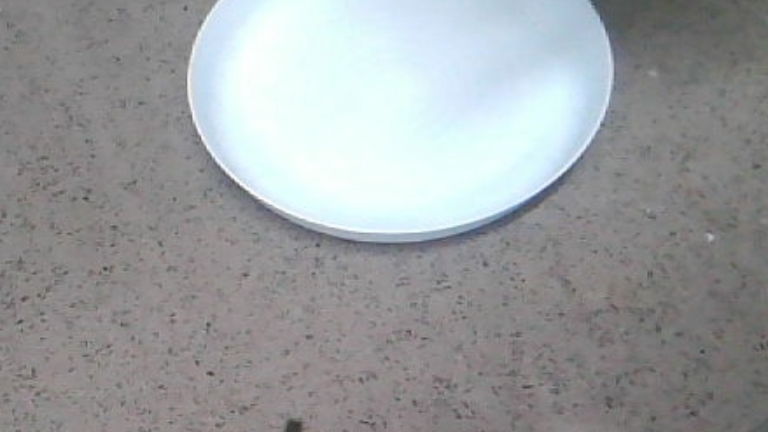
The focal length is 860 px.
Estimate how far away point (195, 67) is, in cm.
39.0
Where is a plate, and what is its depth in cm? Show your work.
Position in the image: (392, 88)
Endpoints: (189, 90), (609, 90)
Span in the image = 609 - 189 = 420 px
Actual span: about 18.1 cm
Distance from the camera = focal length * actual span / span in the image = 860 * 18.1 / 420 = 37.1 cm
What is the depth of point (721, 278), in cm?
32.7
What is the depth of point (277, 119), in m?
0.39
